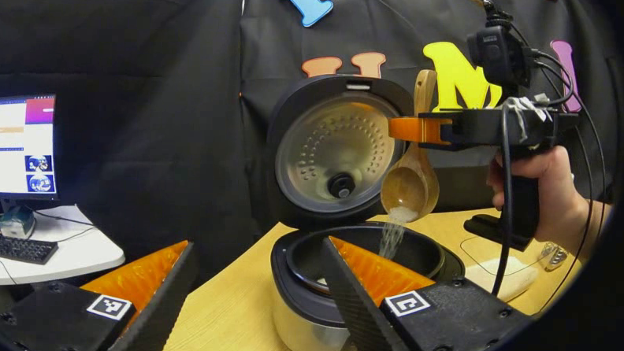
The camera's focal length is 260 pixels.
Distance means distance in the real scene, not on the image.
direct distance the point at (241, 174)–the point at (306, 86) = 79.1 cm.
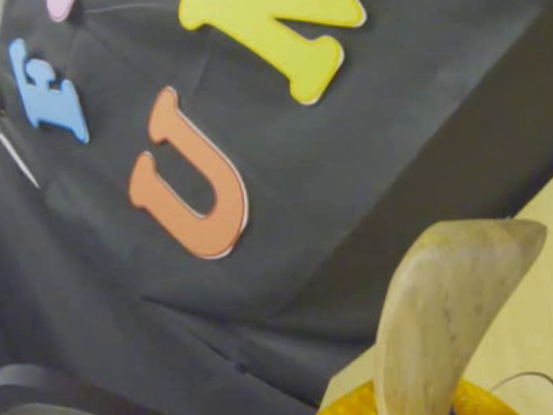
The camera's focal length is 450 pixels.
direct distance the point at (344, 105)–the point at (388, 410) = 58.2 cm.
